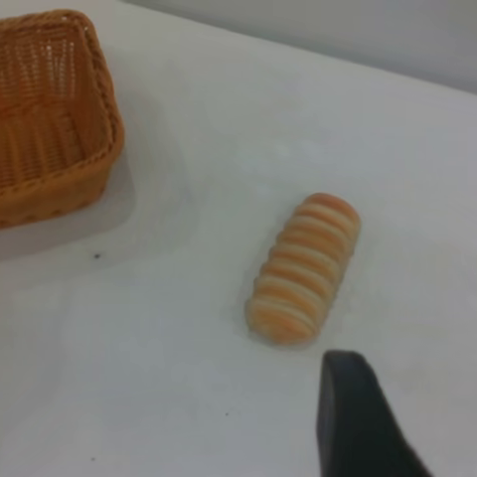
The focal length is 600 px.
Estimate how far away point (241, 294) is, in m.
0.52
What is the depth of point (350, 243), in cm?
51.6
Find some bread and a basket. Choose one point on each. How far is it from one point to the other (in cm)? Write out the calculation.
Bread: pixel (298, 280), depth ≈ 48.5 cm
Basket: pixel (0, 126), depth ≈ 59.9 cm
Gap in the image plane ≈ 31.0 cm
Depth gap = 59.9 − 48.5 = 11.4 cm
Straight-line distance = √(gap in the image plane² + depth gap²) = √(31.0² + 11.4²) = 33.0 cm
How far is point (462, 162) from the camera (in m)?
0.60
